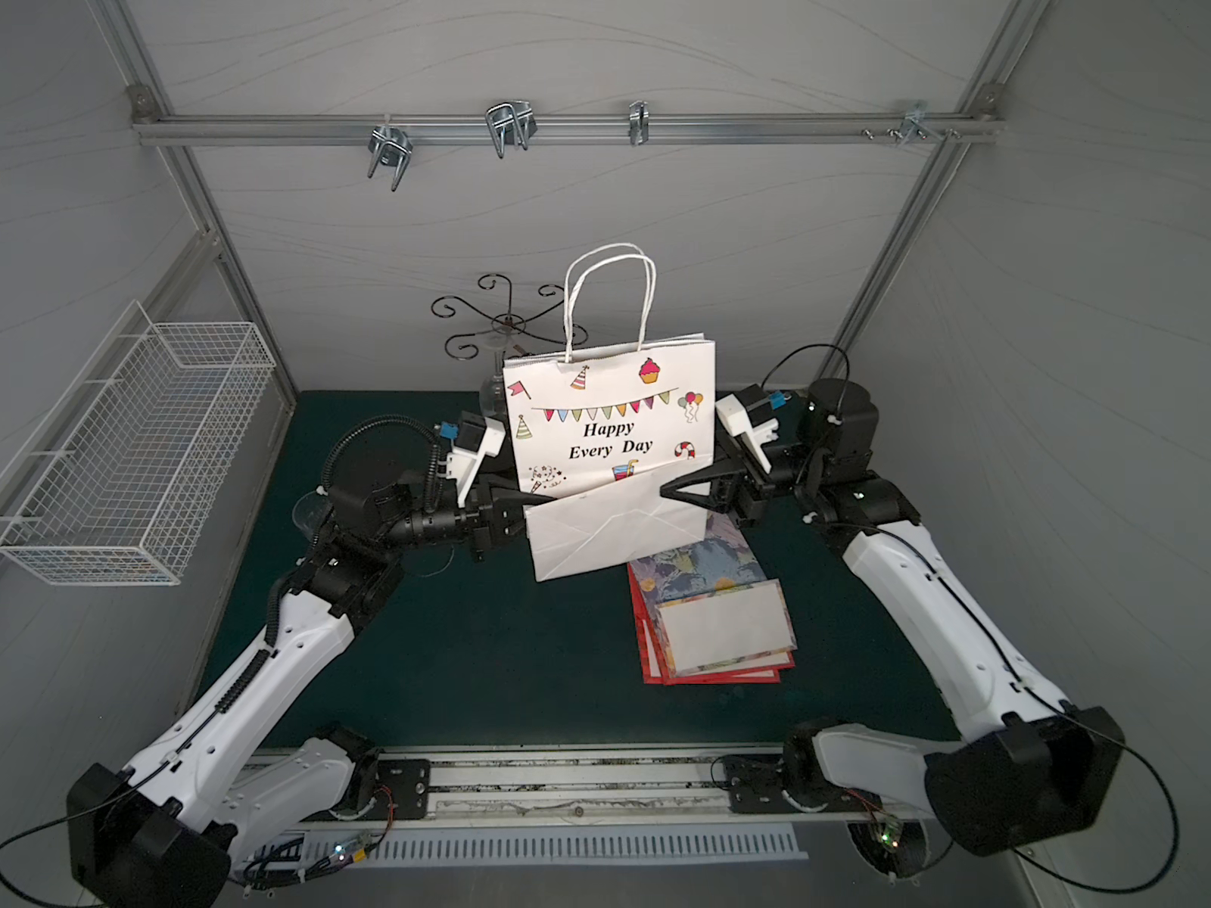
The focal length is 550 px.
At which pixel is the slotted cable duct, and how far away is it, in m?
(322, 847), 0.711 m
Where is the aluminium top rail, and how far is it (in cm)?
(524, 132), 74.3 cm
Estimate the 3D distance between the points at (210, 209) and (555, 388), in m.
0.749
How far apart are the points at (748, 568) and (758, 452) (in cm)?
43.3
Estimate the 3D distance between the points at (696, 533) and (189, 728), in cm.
52.8
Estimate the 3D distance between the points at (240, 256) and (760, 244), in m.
0.935
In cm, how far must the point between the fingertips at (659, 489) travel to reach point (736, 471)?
8.3
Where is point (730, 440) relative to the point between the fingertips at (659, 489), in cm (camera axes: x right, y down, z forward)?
8.0, -5.5, 0.7
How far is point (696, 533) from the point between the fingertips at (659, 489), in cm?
10.0
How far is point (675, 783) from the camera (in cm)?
76.9
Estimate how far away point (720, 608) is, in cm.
87.1
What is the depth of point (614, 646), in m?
0.876
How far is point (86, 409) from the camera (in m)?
0.663
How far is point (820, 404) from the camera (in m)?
0.554
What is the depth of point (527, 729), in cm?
79.4
